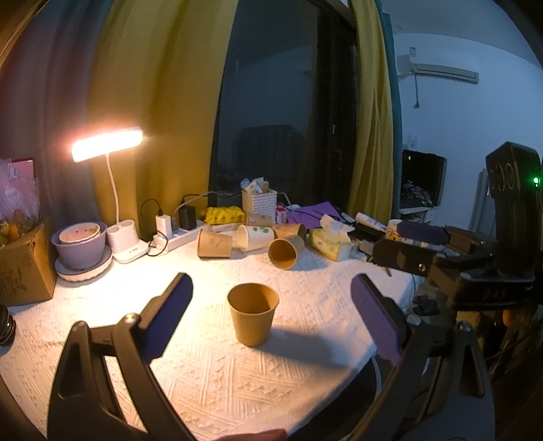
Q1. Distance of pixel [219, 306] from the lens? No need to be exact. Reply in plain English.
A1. Roughly 34 cm from the viewpoint.

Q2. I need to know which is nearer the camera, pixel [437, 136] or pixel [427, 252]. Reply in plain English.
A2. Pixel [427, 252], by the look of it.

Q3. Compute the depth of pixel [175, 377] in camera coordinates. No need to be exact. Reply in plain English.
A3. It's 19 cm away.

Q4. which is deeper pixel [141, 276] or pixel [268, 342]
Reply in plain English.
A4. That would be pixel [141, 276].

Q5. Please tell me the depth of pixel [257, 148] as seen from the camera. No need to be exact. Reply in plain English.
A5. 90 cm or so.

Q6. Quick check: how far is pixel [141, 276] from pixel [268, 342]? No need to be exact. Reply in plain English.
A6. 31 cm or so.

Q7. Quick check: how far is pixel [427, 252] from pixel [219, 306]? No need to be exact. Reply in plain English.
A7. Close to 33 cm.

